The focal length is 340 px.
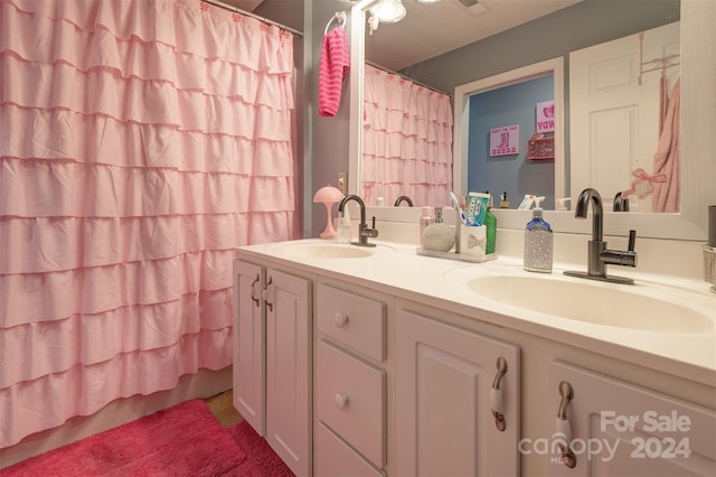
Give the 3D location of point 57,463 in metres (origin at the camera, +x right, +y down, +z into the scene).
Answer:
(-1.15, 0.86, 1.29)

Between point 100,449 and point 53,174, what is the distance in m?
1.09

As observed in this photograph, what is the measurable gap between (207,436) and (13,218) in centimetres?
110

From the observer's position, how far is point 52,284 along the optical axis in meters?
1.27

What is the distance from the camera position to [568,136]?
996 millimetres

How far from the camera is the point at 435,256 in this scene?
112 cm

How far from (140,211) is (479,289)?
1387 millimetres

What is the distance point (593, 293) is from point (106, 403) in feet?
6.02

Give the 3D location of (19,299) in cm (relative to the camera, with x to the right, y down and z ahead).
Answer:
(-122, 22, 122)

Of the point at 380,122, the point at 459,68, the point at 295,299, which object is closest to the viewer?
the point at 295,299

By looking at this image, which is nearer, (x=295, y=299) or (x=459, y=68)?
(x=295, y=299)

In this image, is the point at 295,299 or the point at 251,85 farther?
the point at 251,85

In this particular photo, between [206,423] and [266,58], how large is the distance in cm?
178

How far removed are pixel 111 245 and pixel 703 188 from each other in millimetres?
1900

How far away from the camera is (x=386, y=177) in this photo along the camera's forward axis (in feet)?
5.25

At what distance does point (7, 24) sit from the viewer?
1.16 meters

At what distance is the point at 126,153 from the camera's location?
1421 mm

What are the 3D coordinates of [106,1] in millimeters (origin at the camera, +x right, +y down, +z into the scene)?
(-990, -933, 1339)

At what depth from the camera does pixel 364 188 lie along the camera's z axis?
1678 millimetres

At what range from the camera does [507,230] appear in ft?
3.67

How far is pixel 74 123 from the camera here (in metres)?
1.30

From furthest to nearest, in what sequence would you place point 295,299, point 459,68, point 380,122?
1. point 380,122
2. point 459,68
3. point 295,299
